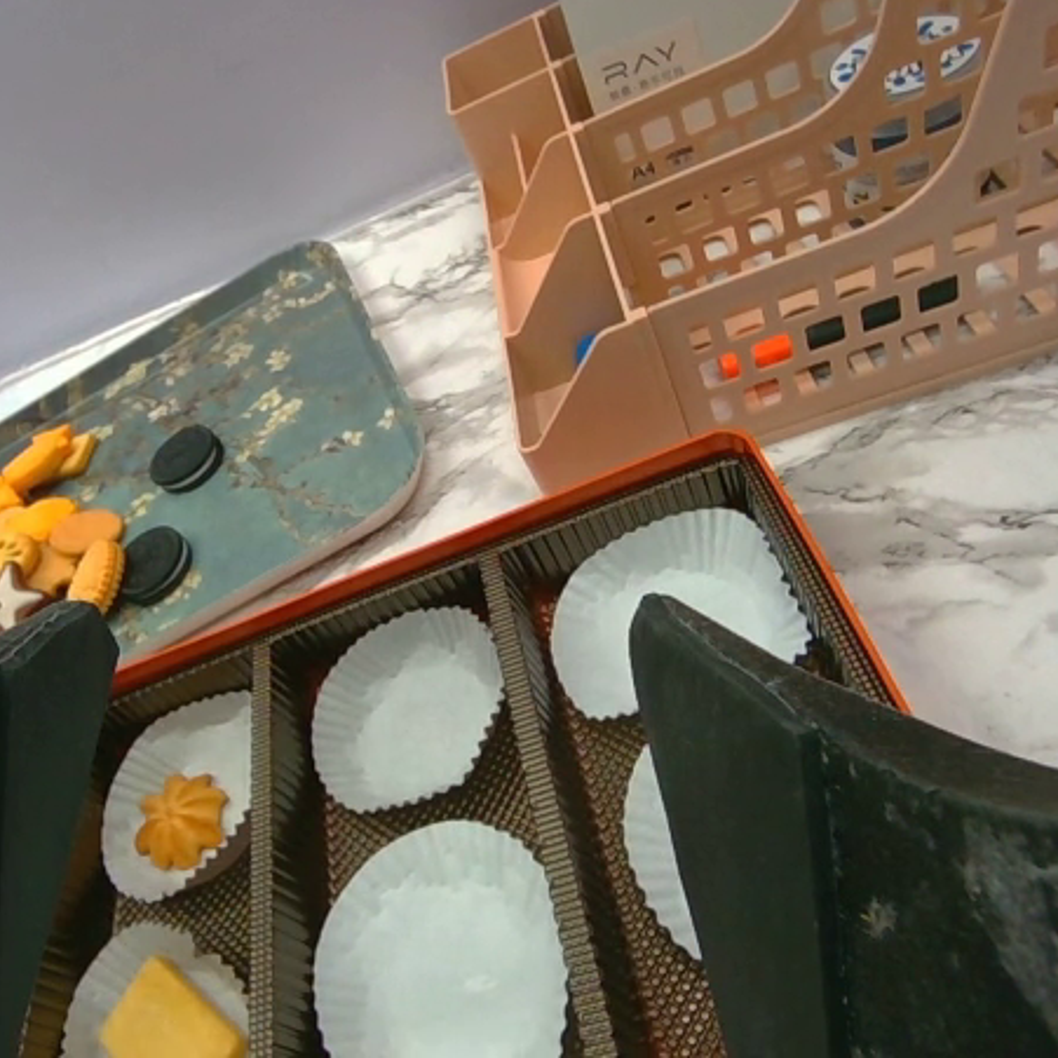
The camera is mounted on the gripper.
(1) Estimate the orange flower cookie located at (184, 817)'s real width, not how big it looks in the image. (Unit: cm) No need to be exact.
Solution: 3 centimetres
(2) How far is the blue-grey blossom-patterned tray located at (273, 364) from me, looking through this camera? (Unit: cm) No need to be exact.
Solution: 61 centimetres
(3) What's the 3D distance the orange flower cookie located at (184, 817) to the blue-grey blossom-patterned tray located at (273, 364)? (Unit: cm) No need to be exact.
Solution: 32 centimetres
